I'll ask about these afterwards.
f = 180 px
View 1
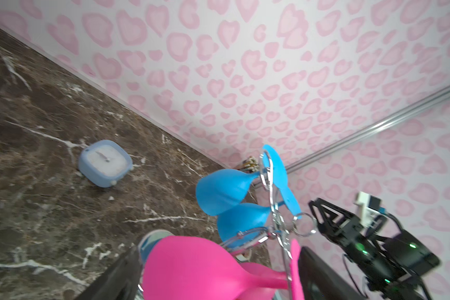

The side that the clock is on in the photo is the left.
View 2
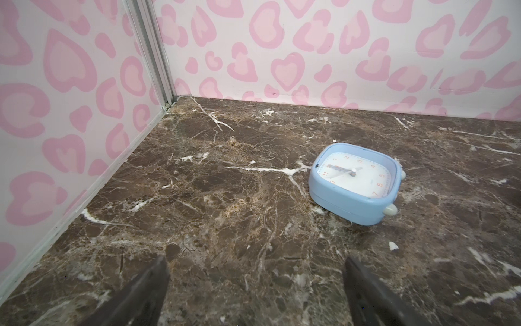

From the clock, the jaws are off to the left as seen in the photo.
